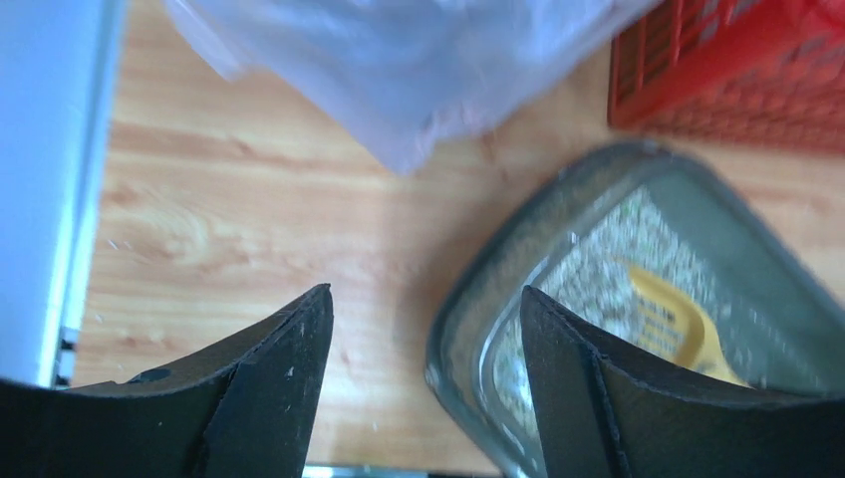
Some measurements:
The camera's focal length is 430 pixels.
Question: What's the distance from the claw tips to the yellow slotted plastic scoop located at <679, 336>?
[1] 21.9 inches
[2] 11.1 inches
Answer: [2]

